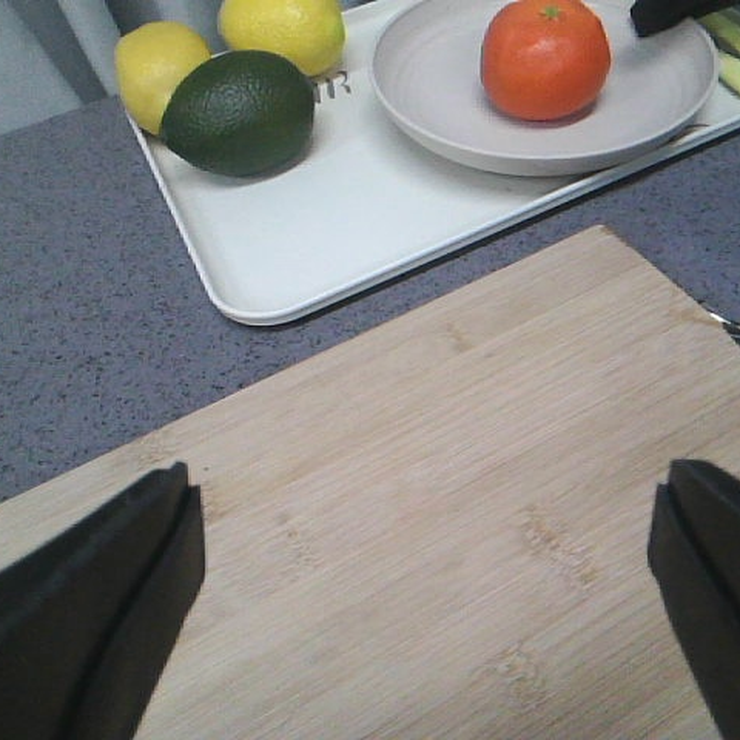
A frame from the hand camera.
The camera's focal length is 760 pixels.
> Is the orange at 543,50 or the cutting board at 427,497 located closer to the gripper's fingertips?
The cutting board.
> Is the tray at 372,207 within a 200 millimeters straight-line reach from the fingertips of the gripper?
No.
